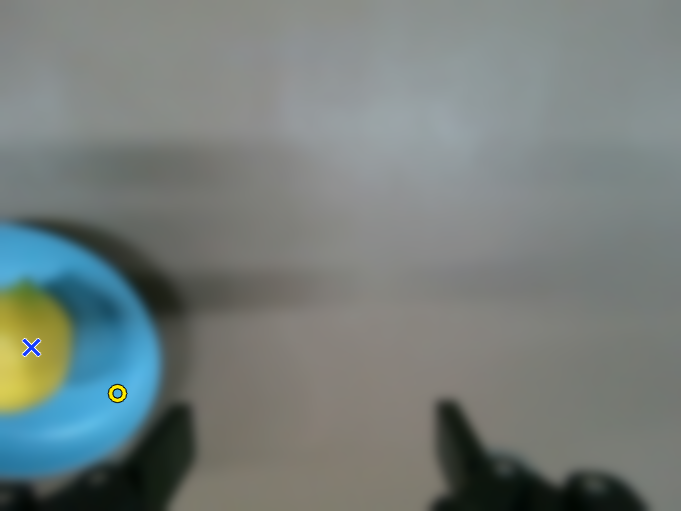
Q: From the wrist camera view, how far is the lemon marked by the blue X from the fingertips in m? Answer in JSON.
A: {"estimate_m": 0.22}
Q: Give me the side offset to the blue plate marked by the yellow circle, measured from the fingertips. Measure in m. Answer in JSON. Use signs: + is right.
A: {"right_m": -0.17}
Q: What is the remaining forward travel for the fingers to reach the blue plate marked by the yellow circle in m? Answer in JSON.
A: {"estimate_m": 0.15}
